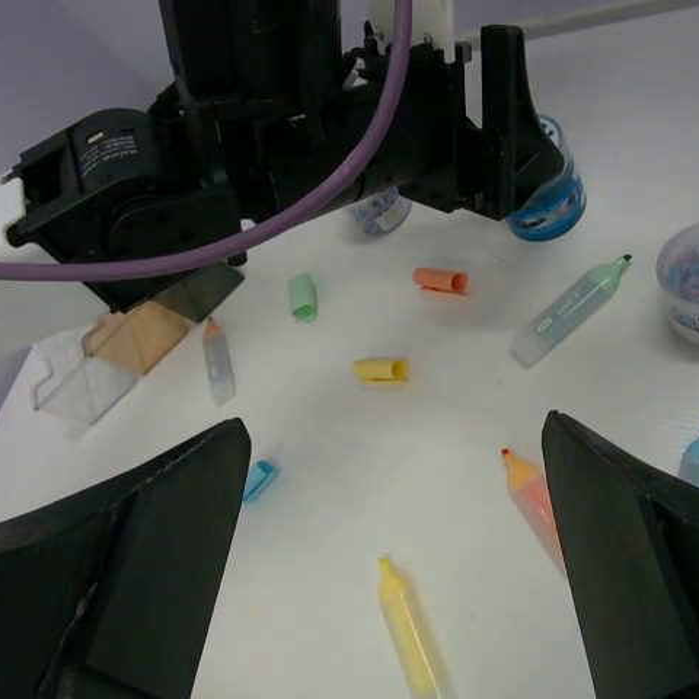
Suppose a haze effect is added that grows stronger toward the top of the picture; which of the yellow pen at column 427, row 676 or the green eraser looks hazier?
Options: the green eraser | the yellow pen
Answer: the green eraser
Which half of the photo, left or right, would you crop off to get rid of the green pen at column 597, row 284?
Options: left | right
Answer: right
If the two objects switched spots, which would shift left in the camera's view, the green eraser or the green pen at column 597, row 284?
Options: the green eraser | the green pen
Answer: the green pen
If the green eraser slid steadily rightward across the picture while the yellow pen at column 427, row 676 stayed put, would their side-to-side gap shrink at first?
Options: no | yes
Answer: yes
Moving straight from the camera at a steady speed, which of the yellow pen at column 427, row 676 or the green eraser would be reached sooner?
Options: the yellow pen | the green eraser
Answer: the yellow pen
